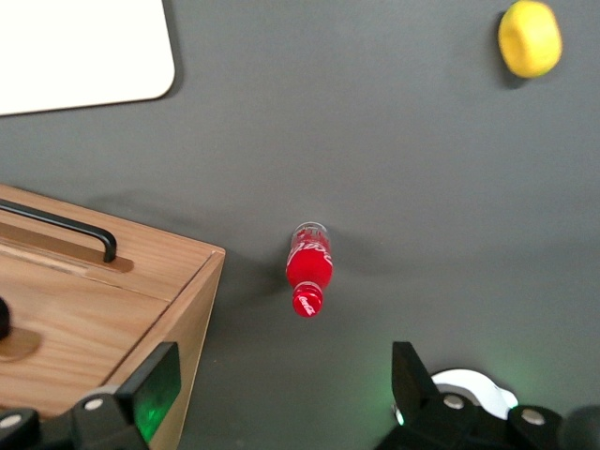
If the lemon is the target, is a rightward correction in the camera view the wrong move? no
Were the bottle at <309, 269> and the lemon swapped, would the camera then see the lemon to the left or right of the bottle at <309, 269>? left
